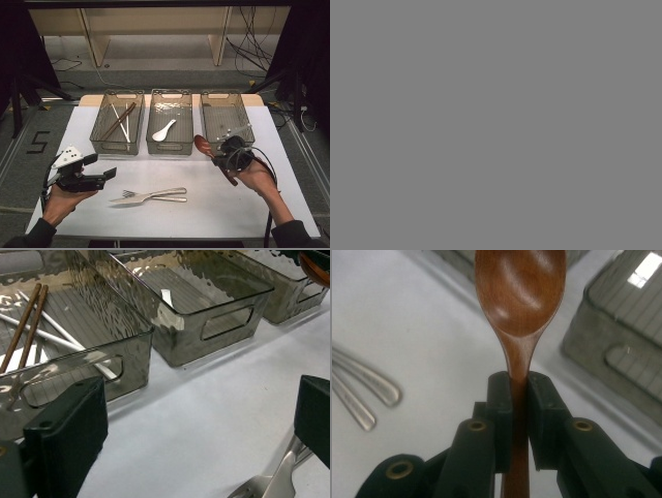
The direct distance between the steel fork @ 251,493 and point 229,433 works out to 0.06 metres.
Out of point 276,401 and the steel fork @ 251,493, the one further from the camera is point 276,401.
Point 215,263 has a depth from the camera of 0.38 metres.
